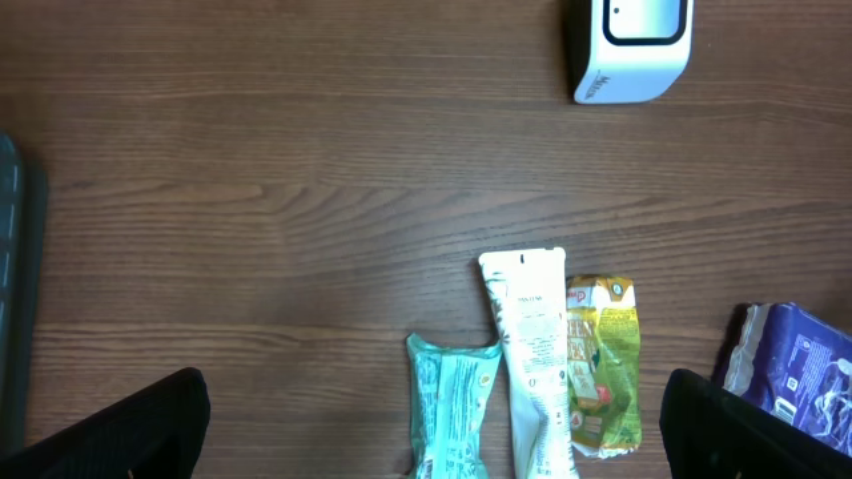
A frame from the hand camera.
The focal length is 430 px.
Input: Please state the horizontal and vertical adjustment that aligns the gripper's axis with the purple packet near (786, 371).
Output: 279 mm right, then 166 mm down
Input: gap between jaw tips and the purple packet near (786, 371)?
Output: roughly 373 mm
